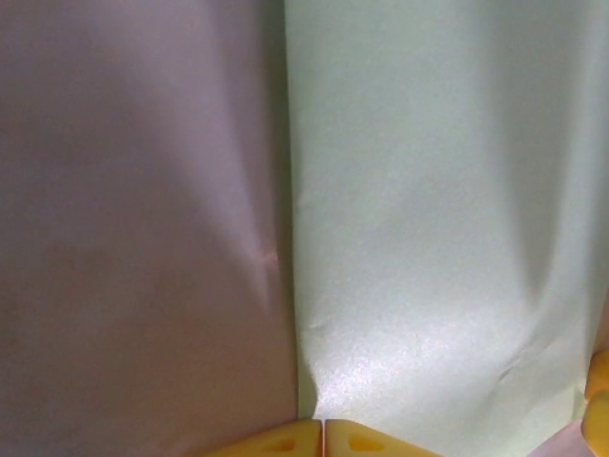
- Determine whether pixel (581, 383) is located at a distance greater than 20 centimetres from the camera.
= no
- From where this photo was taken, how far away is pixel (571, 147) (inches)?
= 4.0
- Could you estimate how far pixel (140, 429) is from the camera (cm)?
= 7.0
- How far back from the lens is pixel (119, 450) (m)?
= 0.069
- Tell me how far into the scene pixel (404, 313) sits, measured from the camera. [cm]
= 9.1
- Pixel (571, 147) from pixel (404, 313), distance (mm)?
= 50
